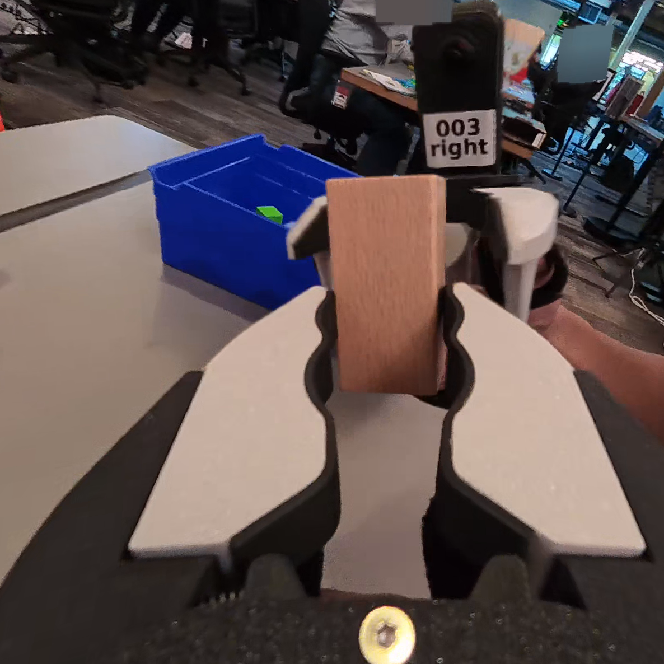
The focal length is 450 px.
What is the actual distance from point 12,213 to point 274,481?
1.794 ft

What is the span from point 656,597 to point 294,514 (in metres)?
0.05

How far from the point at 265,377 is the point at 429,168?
203mm

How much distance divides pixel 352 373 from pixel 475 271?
106 millimetres

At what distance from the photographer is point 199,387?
0.308 feet

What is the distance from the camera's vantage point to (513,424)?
77mm

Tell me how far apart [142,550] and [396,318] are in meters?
0.08

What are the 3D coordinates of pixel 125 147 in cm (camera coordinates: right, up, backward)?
(-28.9, 26.7, -69.8)

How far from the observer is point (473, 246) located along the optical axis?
0.21m

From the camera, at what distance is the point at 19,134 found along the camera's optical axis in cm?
64.2

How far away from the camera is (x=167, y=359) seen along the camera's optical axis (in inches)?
15.65

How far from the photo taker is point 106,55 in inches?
117.00

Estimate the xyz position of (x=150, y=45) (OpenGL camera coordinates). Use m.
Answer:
(-1.302, 2.138, -3.549)

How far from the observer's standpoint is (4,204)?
1.677ft

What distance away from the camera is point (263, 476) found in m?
0.07

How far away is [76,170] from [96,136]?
11.9 cm

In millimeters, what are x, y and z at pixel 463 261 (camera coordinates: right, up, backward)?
(64, 34, -207)

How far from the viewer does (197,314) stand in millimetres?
452
